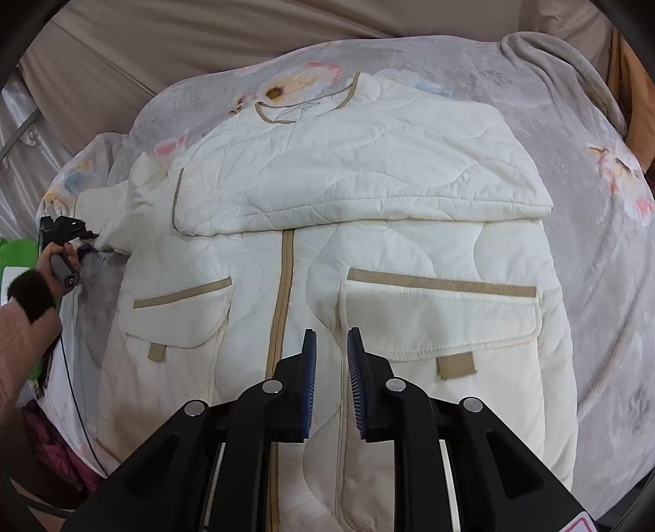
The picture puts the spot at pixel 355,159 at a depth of 23.2 centimetres.
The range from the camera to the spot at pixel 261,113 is 36.3 centimetres.
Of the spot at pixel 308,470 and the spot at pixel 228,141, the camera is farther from the spot at pixel 228,141.
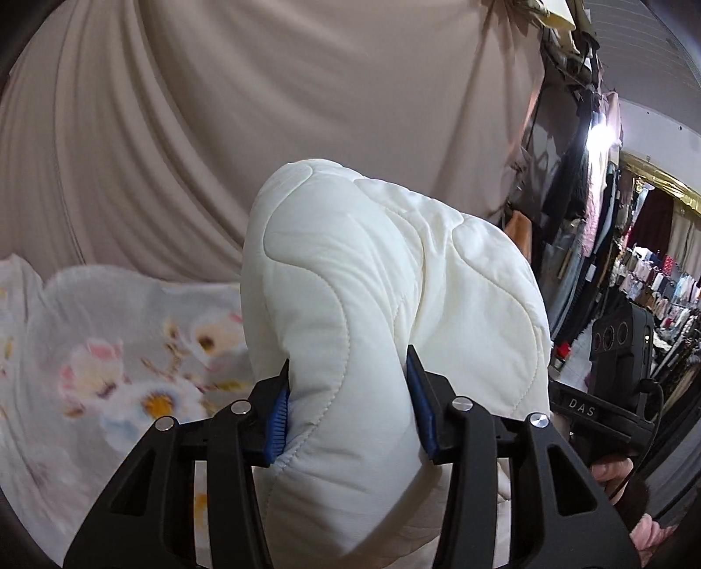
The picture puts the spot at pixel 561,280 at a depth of 71.3 centimetres.
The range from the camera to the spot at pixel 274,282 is 11.6 centimetres.
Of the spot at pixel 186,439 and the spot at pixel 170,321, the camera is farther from the spot at pixel 170,321.
